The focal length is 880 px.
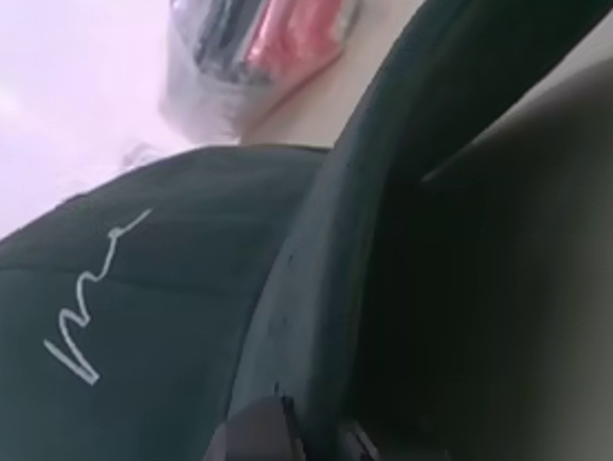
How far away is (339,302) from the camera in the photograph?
95 mm

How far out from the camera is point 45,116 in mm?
720

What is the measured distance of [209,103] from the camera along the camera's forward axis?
486mm

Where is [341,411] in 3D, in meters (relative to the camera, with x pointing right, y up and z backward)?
(0.004, -0.019, -0.089)

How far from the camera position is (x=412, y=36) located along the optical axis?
0.11 m

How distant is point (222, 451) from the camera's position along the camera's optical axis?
0.08 metres

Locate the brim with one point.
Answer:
(452, 56)

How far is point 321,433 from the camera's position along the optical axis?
8.7 cm

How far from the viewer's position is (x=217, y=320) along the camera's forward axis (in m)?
0.16

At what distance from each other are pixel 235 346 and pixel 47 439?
48 millimetres

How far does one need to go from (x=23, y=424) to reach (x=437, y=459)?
0.413 feet

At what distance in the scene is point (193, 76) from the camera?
1.560 ft

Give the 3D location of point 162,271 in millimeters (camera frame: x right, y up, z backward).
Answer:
(-29, -8, -173)
